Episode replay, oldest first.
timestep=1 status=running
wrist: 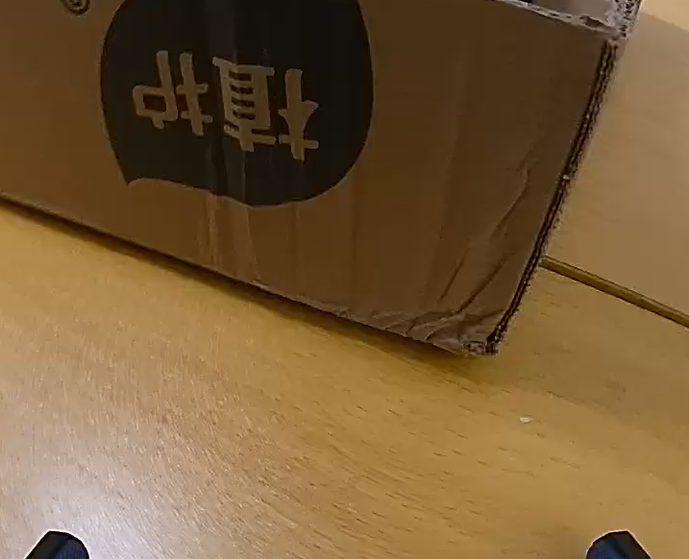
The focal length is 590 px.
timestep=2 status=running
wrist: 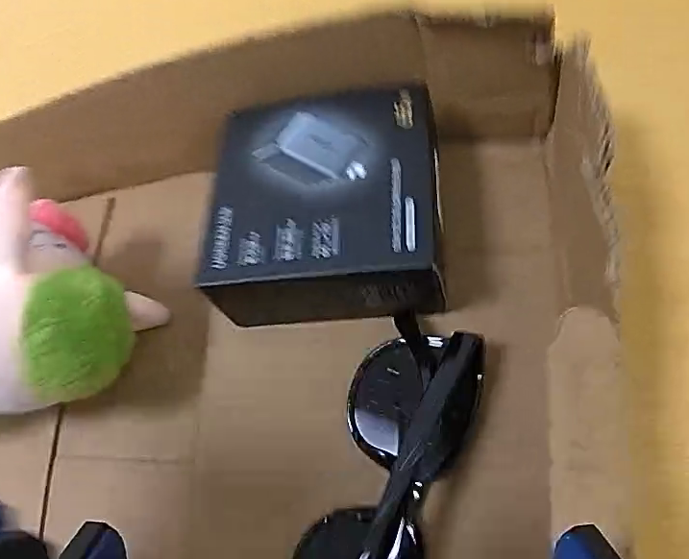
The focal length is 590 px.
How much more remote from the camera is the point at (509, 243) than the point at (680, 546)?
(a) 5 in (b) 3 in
b
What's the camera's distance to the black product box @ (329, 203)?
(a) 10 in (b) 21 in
a
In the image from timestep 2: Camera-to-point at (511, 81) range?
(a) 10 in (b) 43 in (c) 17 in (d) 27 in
a
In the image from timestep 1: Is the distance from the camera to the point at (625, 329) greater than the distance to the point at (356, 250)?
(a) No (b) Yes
b
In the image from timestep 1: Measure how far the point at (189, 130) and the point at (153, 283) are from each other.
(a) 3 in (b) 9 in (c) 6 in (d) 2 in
d
